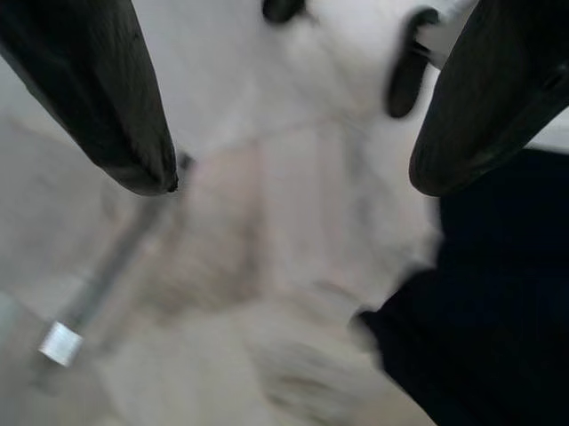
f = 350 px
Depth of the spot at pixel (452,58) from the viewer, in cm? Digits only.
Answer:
7.9
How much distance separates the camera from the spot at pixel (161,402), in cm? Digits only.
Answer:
78.7
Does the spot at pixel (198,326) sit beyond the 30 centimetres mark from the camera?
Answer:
yes
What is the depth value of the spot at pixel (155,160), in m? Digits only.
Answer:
0.081
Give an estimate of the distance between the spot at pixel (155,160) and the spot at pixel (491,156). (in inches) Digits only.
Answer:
2.9
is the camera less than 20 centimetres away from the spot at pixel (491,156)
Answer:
yes
